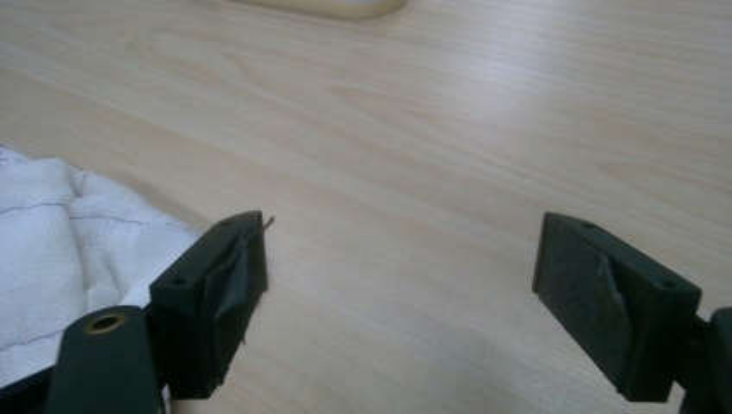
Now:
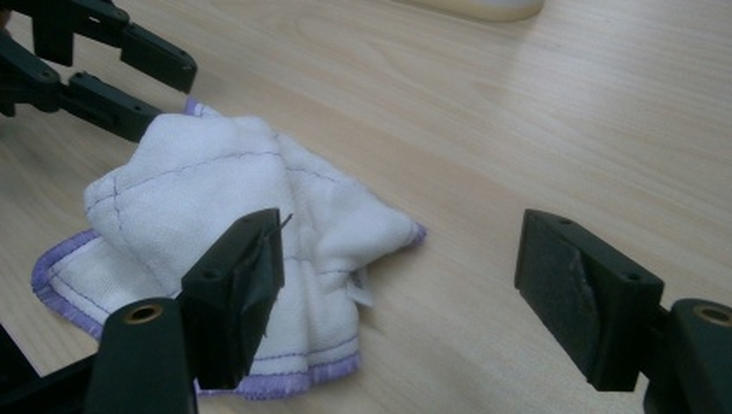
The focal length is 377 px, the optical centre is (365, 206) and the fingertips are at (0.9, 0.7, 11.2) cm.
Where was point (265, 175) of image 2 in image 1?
[32, 232]
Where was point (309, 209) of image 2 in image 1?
[108, 262]
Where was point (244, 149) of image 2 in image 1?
[8, 204]
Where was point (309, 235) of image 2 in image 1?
[107, 294]
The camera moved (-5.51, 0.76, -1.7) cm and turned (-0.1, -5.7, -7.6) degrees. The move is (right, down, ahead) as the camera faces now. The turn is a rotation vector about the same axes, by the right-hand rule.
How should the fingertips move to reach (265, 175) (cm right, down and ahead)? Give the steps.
Match in image 1: (32, 232)
Lens distortion: small
Without the rotation = (32, 232) rotated by (0.1, 5.7, 7.6) degrees = (93, 191)
Disparity in x = 93 - 265 = -172 px
Pixels from centre = 93 - 365 = -272 px
Depth = (focal length * move right - pixels from centre * move ahead) / disparity = (377 * (-5.51) - (-272) * (-1.7)) / (-172) = (-2077.27 - 462.4) / (-172) = -2539.67 / (-172) = 14.8 cm
Right of the camera = (x - centre x) * depth / focal length = (265 - 365) * 14.8 / 377 = -3.9 cm
Down from the camera = (y - centre y) * depth / focal length = (175 - 206) * 14.8 / 377 = -1.2 cm
From the fingertips = (right, down, depth) - fingertips = (-3.9, -1.2, 14.8) - (0.9, 0.7, 11.2) = (-4.8, -1.9, 3.6) cm
Between the fingers? no
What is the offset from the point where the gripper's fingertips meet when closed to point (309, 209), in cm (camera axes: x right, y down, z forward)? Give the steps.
Match in image 1: (108, 262)
Lens distortion: small
Without the rotation = (108, 262) rotated by (0.1, 5.7, 7.6) degrees = (155, 228)
Disparity in x = 155 - 309 = -154 px
Pixels from centre = 155 - 365 = -210 px
Depth = (focal length * move right - pixels from centre * move ahead) / disparity = (377 * (-5.51) - (-210) * (-1.7)) / (-154) = (-2077.27 - 357) / (-154) = -2434.27 / (-154) = 15.8 cm
Right of the camera = (x - centre x) * depth / focal length = (309 - 365) * 15.8 / 377 = -2.3 cm
Down from the camera = (y - centre y) * depth / focal length = (209 - 206) * 15.8 / 377 = 0.1 cm
From the fingertips = (right, down, depth) - fingertips = (-2.3, 0.1, 15.8) - (0.9, 0.7, 11.2) = (-3.2, -0.6, 4.6) cm
Between the fingers? no
